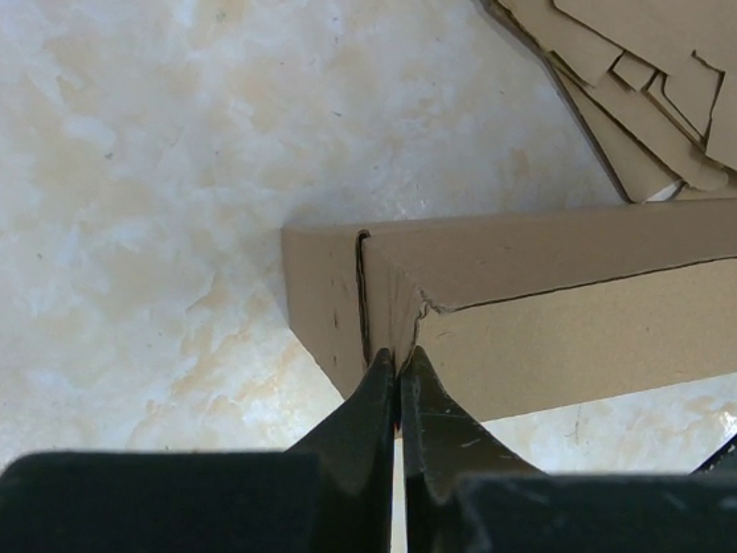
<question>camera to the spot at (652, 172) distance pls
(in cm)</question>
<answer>40.3 cm.</answer>
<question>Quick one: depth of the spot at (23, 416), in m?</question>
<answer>About 0.310 m from the camera.</answer>
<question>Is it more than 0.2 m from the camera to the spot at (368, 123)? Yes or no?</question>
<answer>yes</answer>
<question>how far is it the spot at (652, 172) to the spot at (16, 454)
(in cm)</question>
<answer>~43.8 cm</answer>
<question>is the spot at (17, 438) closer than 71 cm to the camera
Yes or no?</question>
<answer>yes</answer>
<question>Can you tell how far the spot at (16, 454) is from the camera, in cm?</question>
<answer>About 31.0 cm from the camera.</answer>
